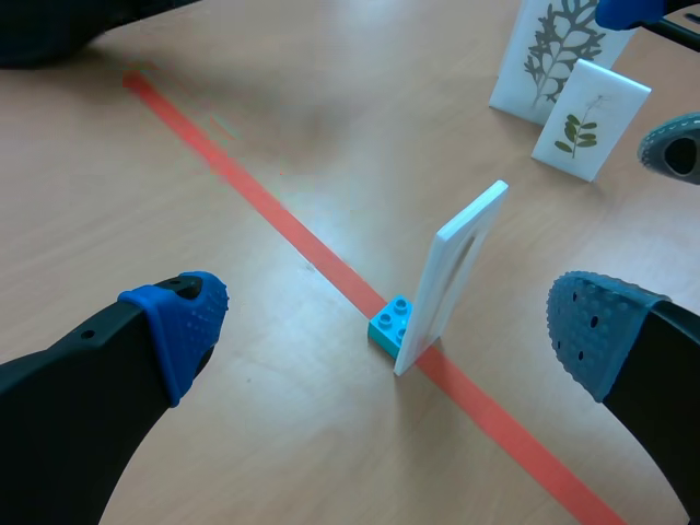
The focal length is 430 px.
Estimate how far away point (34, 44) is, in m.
0.419
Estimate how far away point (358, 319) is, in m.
0.303
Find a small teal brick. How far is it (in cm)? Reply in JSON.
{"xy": [387, 325], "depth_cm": 27.9}
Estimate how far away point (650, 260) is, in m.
0.349
